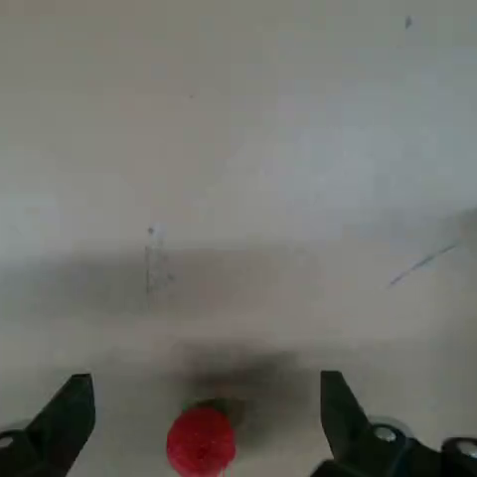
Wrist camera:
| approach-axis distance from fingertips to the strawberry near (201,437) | 0.006 m |
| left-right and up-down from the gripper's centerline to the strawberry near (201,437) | 0.005 m to the left; 0.032 m down |
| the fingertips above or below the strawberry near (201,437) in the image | above |
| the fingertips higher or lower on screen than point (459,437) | higher |
